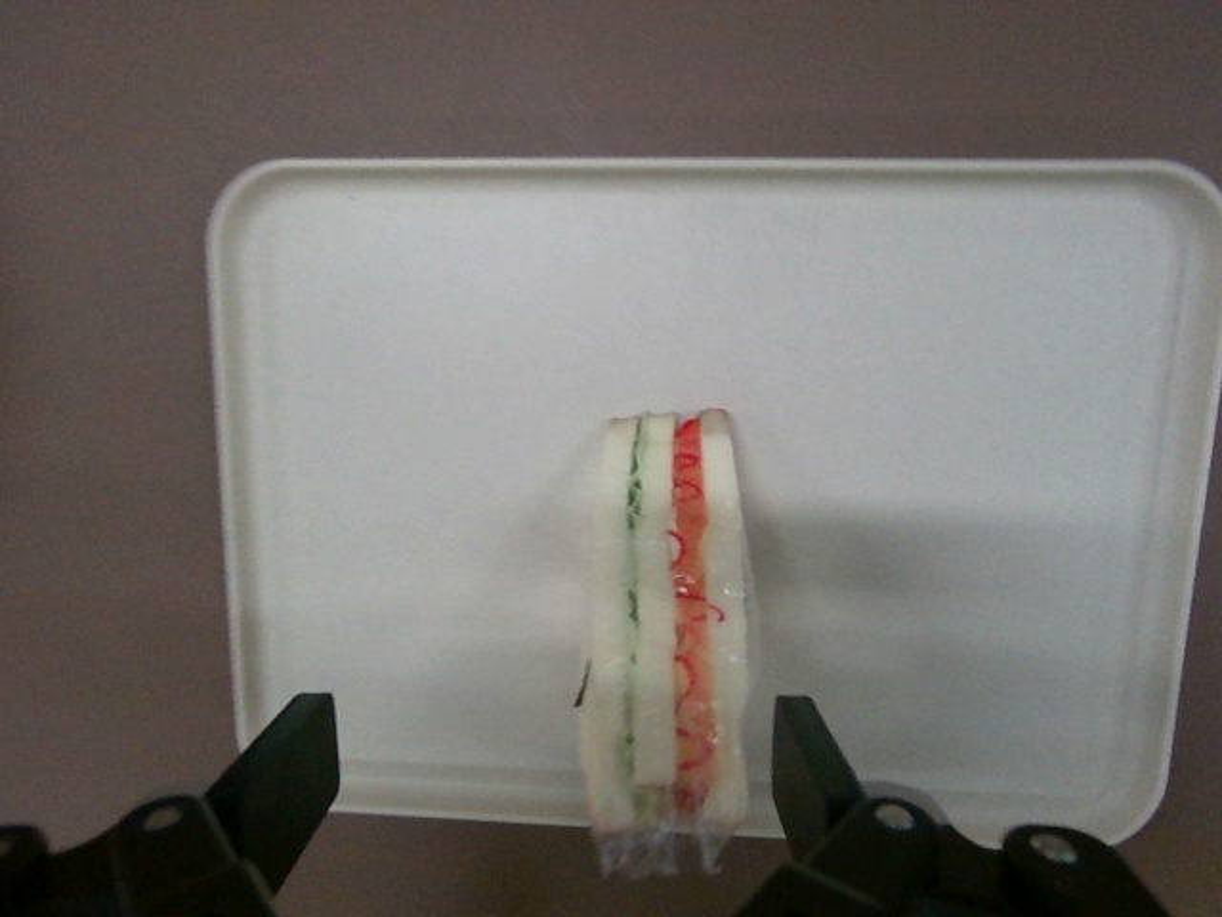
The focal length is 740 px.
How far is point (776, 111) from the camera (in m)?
0.272
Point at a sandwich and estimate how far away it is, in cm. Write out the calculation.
Location: (669, 640)
Endpoints: (584, 641), (750, 645)
Size in the image = sqrt((750 - 584)^2 + (645 - 641)^2) = 166 px
Actual size: about 5.0 cm
Depth = focal length * actual size / size in the image = 740 * 5.0 / 166 = 22.3 cm
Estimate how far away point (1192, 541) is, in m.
0.282
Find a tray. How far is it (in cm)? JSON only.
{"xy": [384, 384], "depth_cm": 29.5}
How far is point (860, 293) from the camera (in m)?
0.278
